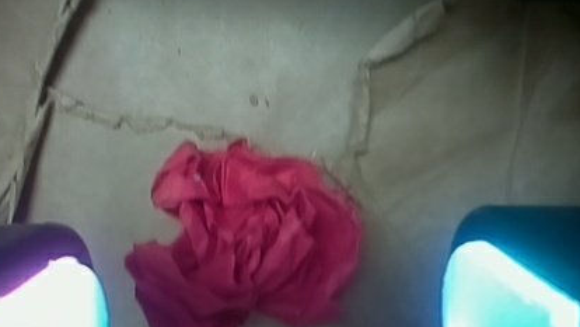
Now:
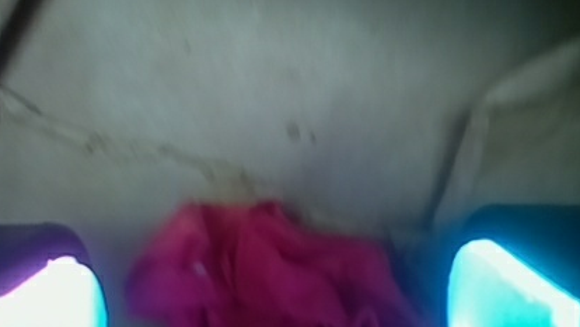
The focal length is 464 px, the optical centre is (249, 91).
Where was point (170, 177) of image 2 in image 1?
[174, 138]
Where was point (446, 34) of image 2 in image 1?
[346, 26]
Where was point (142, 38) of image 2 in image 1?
[149, 48]
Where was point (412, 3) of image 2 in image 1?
[322, 8]
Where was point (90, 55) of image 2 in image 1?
[115, 62]
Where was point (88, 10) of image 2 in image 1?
[112, 33]
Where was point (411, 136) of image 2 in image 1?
[331, 95]
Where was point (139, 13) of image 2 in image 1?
[145, 32]
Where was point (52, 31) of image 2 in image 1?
[88, 49]
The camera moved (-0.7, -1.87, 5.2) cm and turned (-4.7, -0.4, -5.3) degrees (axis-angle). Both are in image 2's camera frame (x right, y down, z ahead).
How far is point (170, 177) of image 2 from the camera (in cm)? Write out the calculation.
Same point in image 1: (174, 138)
Lens distortion: small
Without the rotation = (174, 138) rotated by (4.7, 0.4, 5.3) degrees = (175, 93)
Parallax in y = 93 - 177 = -84 px
Pixels from centre = 93 - 91 = 2 px
Depth = (focal length · move down - pixels from centre · move ahead) / parallax = (464 · (-1.87) - 2 · 5.2) / (-84) = (-867.68 - 10.4) / (-84) = -878.08 / (-84) = 10.5 cm
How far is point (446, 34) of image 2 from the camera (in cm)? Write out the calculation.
Same point in image 1: (346, 26)
Lens distortion: small
Without the rotation = (346, 26) rotated by (4.7, 0.4, 5.3) degrees = (358, -4)
Parallax in x = 358 - 446 = -88 px
Pixels from centre = 358 - 249 = 109 px
Depth = (focal length · move right - pixels from centre · move ahead) / parallax = (464 · (-0.7) - 109 · 5.2) / (-88) = (-324.8 - 566.8) / (-88) = -891.6 / (-88) = 10.1 cm
